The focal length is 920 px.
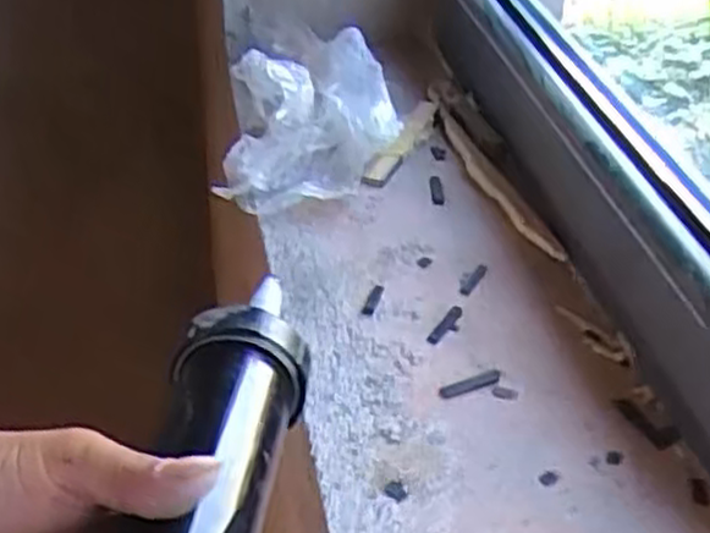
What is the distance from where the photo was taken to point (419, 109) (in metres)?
0.932

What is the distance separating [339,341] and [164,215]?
1311 millimetres

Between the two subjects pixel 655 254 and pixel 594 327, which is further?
pixel 594 327

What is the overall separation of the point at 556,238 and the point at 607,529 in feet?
0.949

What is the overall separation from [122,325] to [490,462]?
1.612 meters

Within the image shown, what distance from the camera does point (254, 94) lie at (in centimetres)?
82.6

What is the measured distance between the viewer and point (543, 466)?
570 mm

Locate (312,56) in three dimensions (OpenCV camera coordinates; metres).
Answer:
(-0.043, -0.210, 0.918)

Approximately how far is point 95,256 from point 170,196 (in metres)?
0.319

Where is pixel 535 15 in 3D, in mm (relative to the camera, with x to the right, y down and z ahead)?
(167, -232, 855)

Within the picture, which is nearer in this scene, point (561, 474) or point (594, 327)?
point (561, 474)

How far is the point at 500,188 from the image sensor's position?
32.45 inches

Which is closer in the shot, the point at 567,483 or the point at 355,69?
the point at 567,483

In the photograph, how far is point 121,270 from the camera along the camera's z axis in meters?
2.035

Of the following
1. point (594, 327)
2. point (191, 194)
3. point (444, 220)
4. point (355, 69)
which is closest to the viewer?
point (594, 327)

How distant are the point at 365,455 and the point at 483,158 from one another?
0.370 metres

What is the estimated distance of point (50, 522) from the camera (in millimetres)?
326

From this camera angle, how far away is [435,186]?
824mm

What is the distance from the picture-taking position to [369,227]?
2.555ft

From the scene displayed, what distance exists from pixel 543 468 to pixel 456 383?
0.278ft

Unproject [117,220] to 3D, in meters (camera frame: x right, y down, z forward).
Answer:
(-0.521, -0.101, 2.003)

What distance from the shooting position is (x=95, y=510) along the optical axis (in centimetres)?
33.2

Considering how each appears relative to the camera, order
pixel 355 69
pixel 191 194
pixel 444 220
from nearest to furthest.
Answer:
pixel 444 220, pixel 355 69, pixel 191 194
